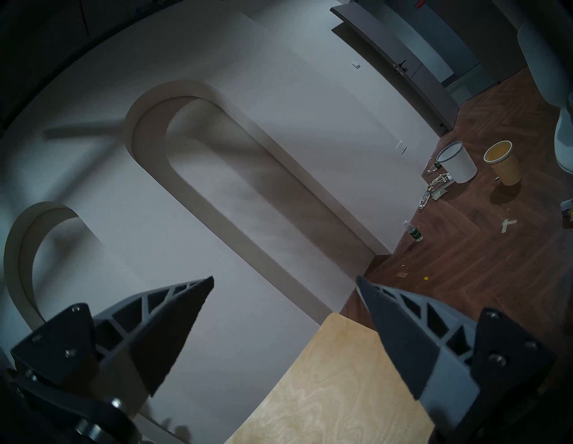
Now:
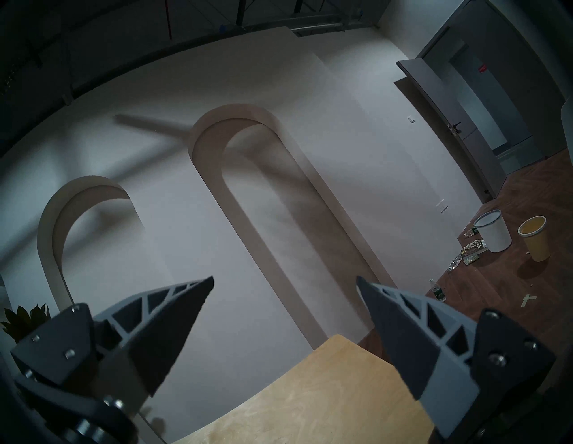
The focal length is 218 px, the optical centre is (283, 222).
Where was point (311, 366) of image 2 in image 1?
[314, 356]
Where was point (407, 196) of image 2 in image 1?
[366, 144]
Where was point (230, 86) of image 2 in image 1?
[156, 65]
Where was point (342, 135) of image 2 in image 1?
[289, 93]
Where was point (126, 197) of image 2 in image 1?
[75, 215]
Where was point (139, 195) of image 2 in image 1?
[88, 209]
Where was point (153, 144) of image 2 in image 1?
[88, 150]
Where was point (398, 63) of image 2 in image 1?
[332, 9]
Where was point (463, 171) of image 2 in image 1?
[415, 109]
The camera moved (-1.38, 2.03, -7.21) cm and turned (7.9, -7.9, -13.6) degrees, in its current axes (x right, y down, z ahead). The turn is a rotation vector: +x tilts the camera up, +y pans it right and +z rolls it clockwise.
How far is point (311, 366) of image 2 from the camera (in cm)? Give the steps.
In image 1: (314, 356)
Lens distortion: too large to triangulate
Depth by eye ≈ 40.2 cm
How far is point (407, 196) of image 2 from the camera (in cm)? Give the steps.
In image 1: (366, 144)
Lens distortion: small
Corrected for the turn = (366, 144) rotated by (-7.9, 7.9, 13.6) degrees = (412, 198)
Parallax in x = 412 - 407 = 5 px, too small to triangulate
Depth by eye ≈ 184.0 cm
